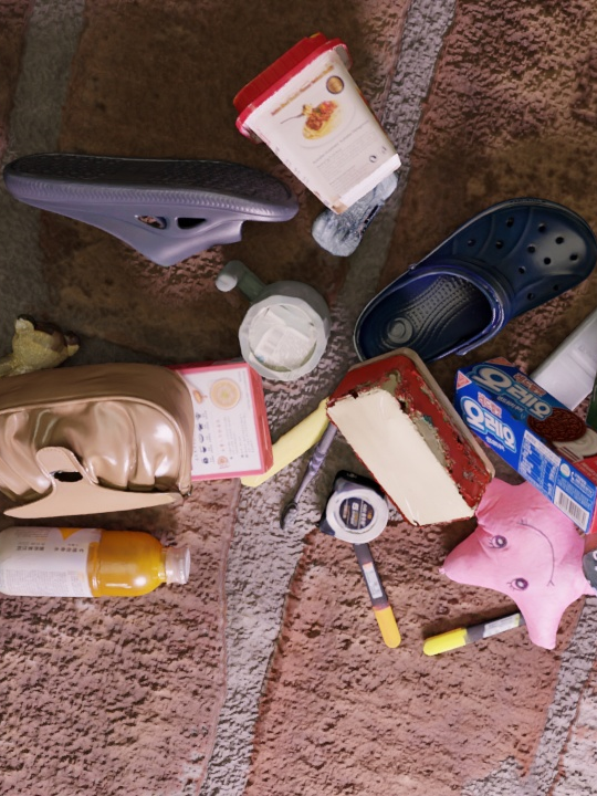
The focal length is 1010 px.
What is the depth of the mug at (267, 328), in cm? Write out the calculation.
Edge pixels: (227, 263), (309, 373)
Actual size across the line of sight ≈ 12.8 cm
Size in the image = √((309 - 227)² + (373 - 263)²) = 137 px
Distance from the camera = focal length · actual size / size in the image = 1010 · 12.8 / 137 = 94.4 cm
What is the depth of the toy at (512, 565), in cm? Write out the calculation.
Edge pixels: (477, 507), (592, 594)
Actual size across the line of sight ≈ 14.5 cm
Size in the image = √((592 - 477)² + (594 - 507)²) = 144 px
Distance from the camera = focal length · actual size / size in the image = 1010 · 14.5 / 144 = 101.7 cm
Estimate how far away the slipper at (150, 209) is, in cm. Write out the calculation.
Edge pixels: (9, 192), (299, 207)
Actual size across the line of sight ≈ 26.7 cm
Size in the image = √((299 - 9)² + (207 - 192)²) = 290 px
Distance from the camera = focal length · actual size / size in the image = 1010 · 26.7 / 290 = 93.0 cm
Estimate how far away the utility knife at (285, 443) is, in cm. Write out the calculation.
Edge pixels: (243, 485), (327, 411)
Actual size across the line of sight ≈ 11.2 cm
Size in the image = √((327 - 243)² + (485 - 411)²) = 112 px
Distance from the camera = focal length · actual size / size in the image = 1010 · 11.2 / 112 = 101.0 cm
